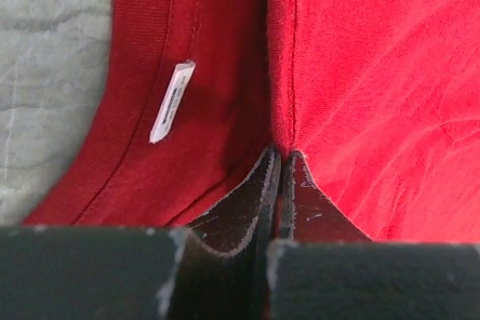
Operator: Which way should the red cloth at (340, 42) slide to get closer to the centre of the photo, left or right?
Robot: Left.
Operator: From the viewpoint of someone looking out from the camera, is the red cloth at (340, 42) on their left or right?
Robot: Right.
